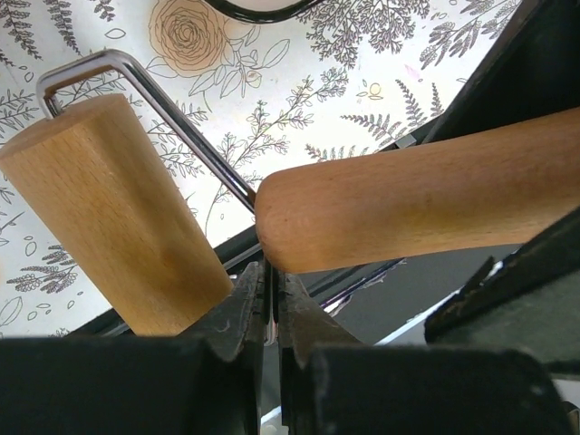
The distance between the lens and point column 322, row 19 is 0.221 m.
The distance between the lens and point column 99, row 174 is 0.098 m.
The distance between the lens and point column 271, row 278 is 0.125 m.
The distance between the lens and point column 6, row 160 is 0.095 m.
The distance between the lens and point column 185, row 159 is 0.221 m.
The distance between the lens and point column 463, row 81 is 0.267 m.
